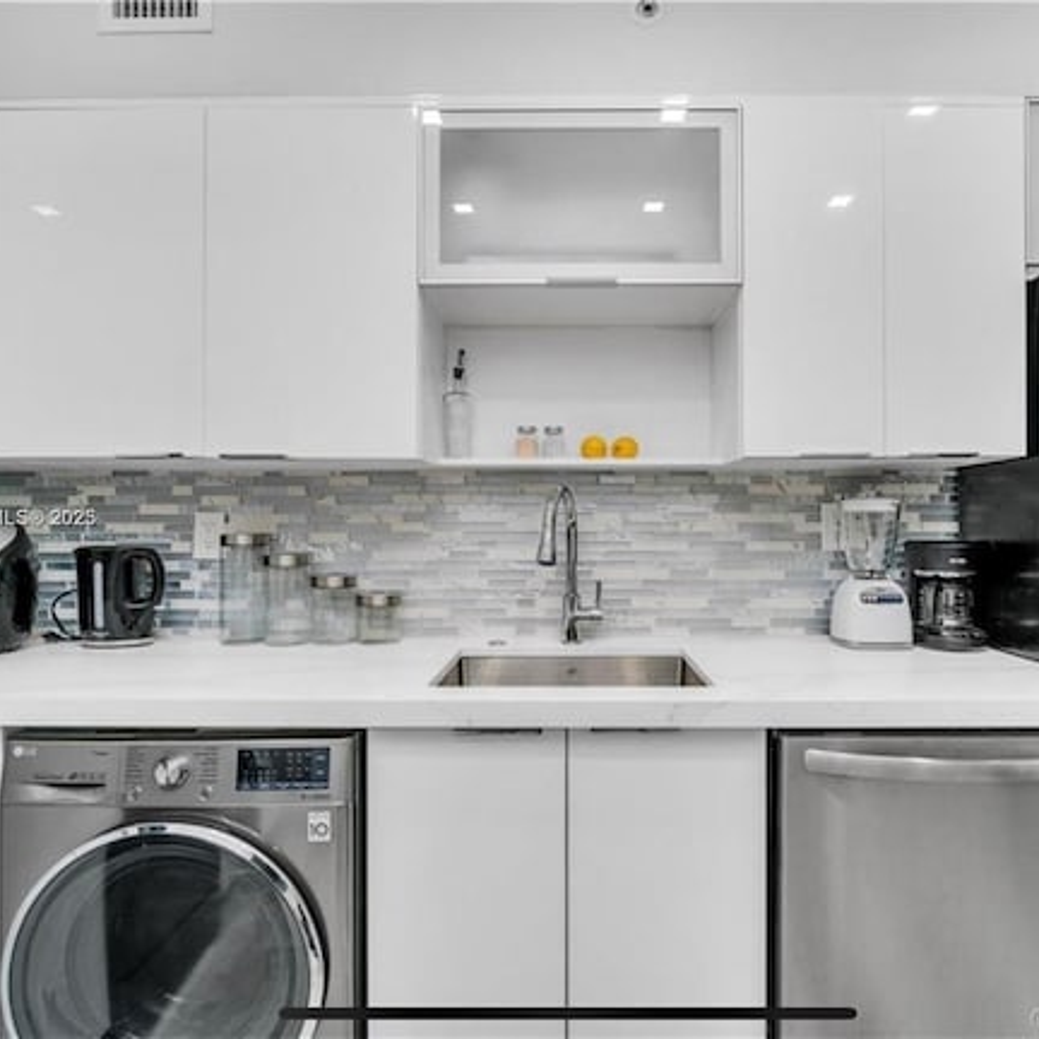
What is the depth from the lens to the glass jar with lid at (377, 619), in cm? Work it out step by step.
Edges: (379, 589), (379, 643)
True span parallel to the image plane ≈ 13.6 cm
Span in the image = 643 - 589 = 54 px
Focal length ≈ 750 px
Depth = focal length × true span / span in the image = 750 × 13.6 / 54 = 188.9 cm
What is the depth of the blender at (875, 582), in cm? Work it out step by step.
Edges: (871, 497), (871, 647)
True span parallel to the image plane ≈ 37.4 cm
Span in the image = 647 - 497 = 150 px
Depth = focal length × true span / span in the image = 750 × 37.4 / 150 = 187.0 cm
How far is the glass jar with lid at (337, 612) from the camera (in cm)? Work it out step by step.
Edges: (335, 572), (333, 643)
True span parallel to the image plane ≈ 18.3 cm
Span in the image = √((335 - 333)² + (643 - 572)²) = 71 px
Depth = focal length × true span / span in the image = 750 × 18.3 / 71 = 193.3 cm
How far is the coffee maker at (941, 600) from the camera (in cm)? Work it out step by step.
Edges: (937, 539), (951, 649)
True span parallel to the image plane ≈ 27.2 cm
Span in the image = √((951 - 937)² + (649 - 539)²) = 111 px
Depth = focal length × true span / span in the image = 750 × 27.2 / 111 = 183.8 cm
